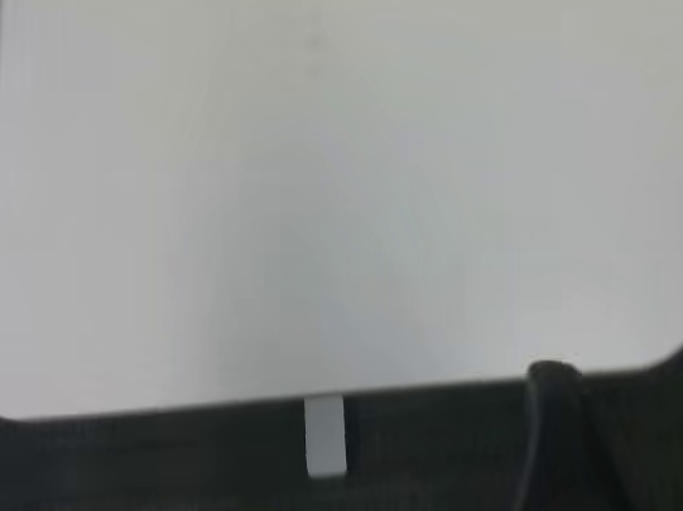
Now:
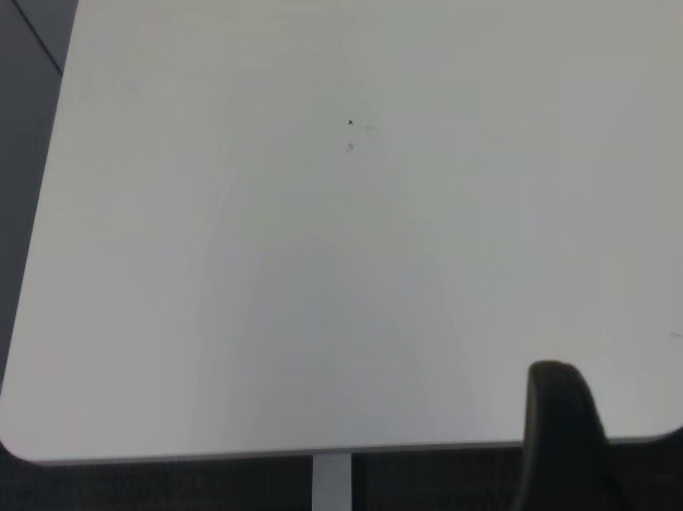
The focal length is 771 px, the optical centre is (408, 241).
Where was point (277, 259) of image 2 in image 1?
[240, 194]
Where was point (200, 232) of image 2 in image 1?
[156, 169]
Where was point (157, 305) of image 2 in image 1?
[117, 250]
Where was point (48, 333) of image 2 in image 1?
[6, 285]
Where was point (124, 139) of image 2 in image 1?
[64, 70]
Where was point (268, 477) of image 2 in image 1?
hidden
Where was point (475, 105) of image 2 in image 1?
[440, 15]
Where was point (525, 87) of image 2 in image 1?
out of view
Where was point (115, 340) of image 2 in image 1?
[77, 288]
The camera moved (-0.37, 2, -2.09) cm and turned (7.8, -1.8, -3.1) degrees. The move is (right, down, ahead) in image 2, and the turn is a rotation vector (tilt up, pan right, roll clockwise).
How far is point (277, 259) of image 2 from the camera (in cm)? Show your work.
Match in image 1: (240, 194)
Lens distortion: small
Corrected for the turn = (240, 194) rotated by (-7.8, 1.8, 3.1) degrees = (265, 291)
Parallax in y = 291 - 259 = 32 px
Pixels from centre = 291 - 241 = 50 px
Depth = (focal length * move down - pixels from centre * move ahead) / parallax = (771 * 2 - 50 * (-2.09)) / 32 = (1542 - (-104.5)) / 32 = 1646.5 / 32 = 51.5 cm
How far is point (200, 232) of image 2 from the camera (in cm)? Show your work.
Match in image 1: (156, 169)
Lens distortion: small
Corrected for the turn = (156, 169) rotated by (-7.8, 1.8, 3.1) degrees = (185, 262)
Parallax in y = 262 - 232 = 30 px
Pixels from centre = 262 - 241 = 21 px
Depth = (focal length * move down - pixels from centre * move ahead) / parallax = (771 * 2 - 21 * (-2.09)) / 30 = (1542 - (-43.89)) / 30 = 1585.89 / 30 = 52.9 cm
